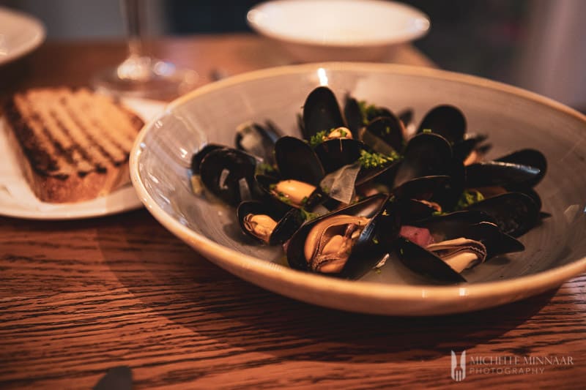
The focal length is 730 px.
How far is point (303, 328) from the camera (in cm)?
32.4
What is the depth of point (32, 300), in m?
0.338
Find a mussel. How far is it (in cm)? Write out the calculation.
Location: (453, 244)
Edges: (400, 251), (521, 244)
Size in pixels = sqrt((521 - 400)**2 + (251 - 244)**2) = 121 px
Actual size ~ 5.5 cm
Distance from the camera = focal length * actual size / size in pixels = 730 * 5.5 / 121 = 33.2 cm
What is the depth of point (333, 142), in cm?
36.5
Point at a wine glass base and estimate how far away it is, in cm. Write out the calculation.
Location: (145, 80)
Edges: (91, 80), (198, 79)
Size in pixels = sqrt((198 - 91)**2 + (80 - 79)**2) = 107 px
Actual size ~ 8.9 cm
Distance from the camera = focal length * actual size / size in pixels = 730 * 8.9 / 107 = 60.7 cm
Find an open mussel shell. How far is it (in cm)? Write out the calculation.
Location: (471, 231)
Edges: (411, 222), (522, 244)
Size in pixels = sqrt((522 - 411)**2 + (244 - 222)**2) = 113 px
Actual size ~ 5.3 cm
Distance from the camera = focal length * actual size / size in pixels = 730 * 5.3 / 113 = 34.2 cm
